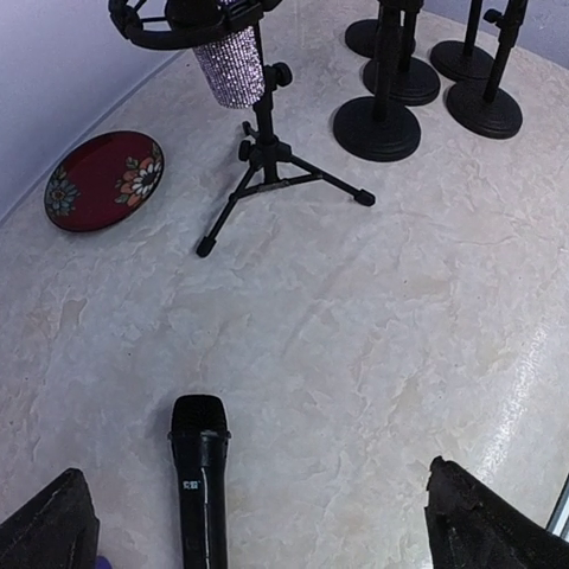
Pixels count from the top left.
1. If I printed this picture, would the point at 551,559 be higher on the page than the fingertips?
no
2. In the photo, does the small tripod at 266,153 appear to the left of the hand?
no
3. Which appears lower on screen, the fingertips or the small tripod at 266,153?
the fingertips
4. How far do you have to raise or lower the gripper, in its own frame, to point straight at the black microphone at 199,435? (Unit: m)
down 0.148 meters
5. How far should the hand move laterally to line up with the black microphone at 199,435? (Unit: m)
left 0.043 meters
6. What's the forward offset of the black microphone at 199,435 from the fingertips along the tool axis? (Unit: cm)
16.0 centimeters
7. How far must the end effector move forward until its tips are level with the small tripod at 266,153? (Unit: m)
0.342 meters
